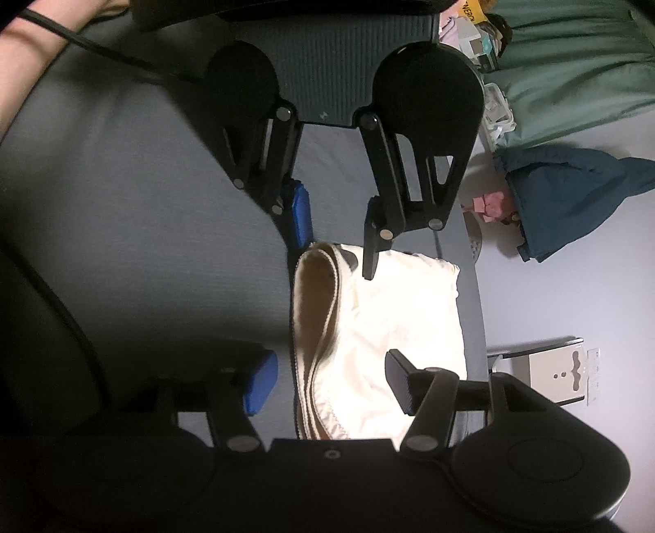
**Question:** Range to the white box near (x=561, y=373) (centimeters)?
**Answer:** 131 centimeters

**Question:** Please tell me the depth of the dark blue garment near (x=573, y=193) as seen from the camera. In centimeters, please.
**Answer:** 100 centimeters

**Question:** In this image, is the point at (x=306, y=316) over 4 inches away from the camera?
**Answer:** yes

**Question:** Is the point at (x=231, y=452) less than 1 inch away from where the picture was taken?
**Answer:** no

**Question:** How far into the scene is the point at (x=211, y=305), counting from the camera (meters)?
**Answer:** 0.13 meters

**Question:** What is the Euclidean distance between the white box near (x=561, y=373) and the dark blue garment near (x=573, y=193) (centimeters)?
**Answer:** 98 centimeters

